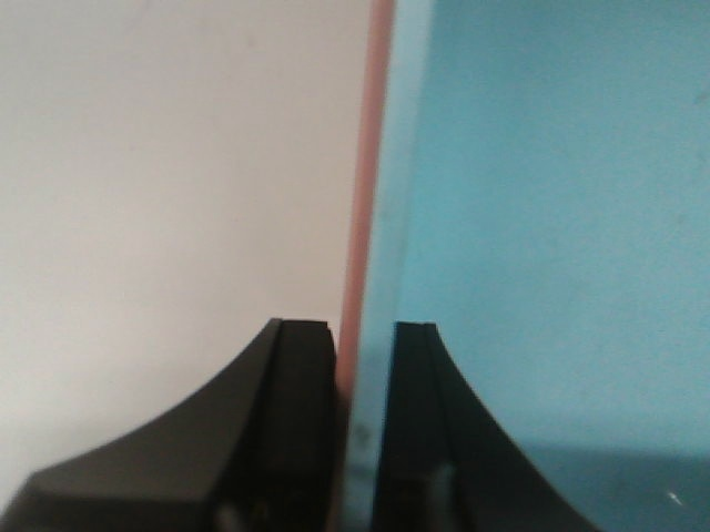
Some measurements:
If you stretched a string from the blue wall at (x=534, y=221) straight to the white tabletop at (x=166, y=166), how long would it be? Round it. -> Around 15 centimetres.
Camera distance of the white tabletop at (x=166, y=166)? Round it. -> 24 centimetres or so.
distance from camera to the spot at (x=253, y=296)? Round it. -> Close to 25 centimetres.
Find the distance between the blue wall at (x=534, y=221) and the camera. Round it. -> Looks like 19 centimetres.
Can you tell if the spot at (x=213, y=292) is closer to the camera than the spot at (x=288, y=484)? -> No.
